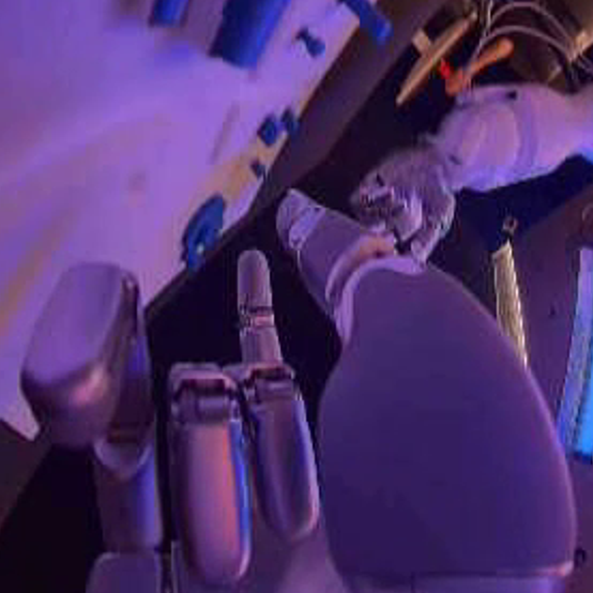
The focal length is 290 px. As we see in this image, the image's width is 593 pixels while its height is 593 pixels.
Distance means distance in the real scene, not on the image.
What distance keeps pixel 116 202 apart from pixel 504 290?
10.795 ft

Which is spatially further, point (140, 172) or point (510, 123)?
point (510, 123)

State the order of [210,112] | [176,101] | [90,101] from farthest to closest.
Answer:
1. [210,112]
2. [176,101]
3. [90,101]

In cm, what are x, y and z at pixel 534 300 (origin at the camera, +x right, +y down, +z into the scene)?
(216.1, -2.4, 209.4)

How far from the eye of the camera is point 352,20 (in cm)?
23.8

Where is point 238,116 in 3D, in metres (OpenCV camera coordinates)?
(-0.048, -0.118, 0.221)

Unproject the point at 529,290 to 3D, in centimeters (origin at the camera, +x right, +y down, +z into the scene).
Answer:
(220.2, -10.5, 219.7)

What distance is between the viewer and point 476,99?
1.074ft

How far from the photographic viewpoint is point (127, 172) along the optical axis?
5.91 inches

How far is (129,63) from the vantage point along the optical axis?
10.1 centimetres

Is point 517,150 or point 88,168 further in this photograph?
point 517,150

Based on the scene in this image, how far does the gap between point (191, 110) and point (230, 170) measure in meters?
0.125

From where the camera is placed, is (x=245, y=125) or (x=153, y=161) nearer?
(x=153, y=161)

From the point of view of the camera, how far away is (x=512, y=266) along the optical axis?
2567 mm

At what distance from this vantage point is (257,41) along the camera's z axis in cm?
11.7

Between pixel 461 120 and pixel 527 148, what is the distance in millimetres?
114

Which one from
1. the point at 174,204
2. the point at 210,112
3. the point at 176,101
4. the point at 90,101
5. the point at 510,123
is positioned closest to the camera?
the point at 90,101

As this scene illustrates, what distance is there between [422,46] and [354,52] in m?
1.369

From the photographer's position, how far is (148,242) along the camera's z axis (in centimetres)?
23.1

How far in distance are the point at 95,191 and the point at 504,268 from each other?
11.509 ft

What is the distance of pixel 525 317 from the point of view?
2100 mm

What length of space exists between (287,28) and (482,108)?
29.8 cm

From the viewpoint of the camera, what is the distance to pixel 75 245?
142mm
